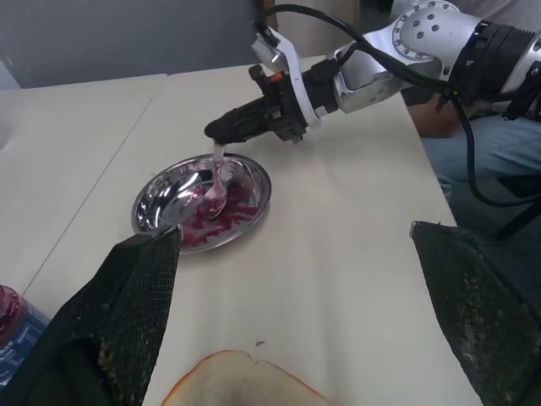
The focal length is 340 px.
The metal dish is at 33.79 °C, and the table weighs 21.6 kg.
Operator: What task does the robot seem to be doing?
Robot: Scooping red spread, likely for bread
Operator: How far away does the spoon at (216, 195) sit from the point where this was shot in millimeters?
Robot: Roughly 350 mm.
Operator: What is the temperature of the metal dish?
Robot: The metal dish is at 33.79 °C.
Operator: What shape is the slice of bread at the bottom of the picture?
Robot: The part of the bread in view has a rounded top edge with a slight dip in it.
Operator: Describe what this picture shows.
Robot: A robot arm holds a spoon in a shiny metal dish smeared with something dark red, on a pale table with a slice of bread and part of a jar in view, between two dark gripper fingers.
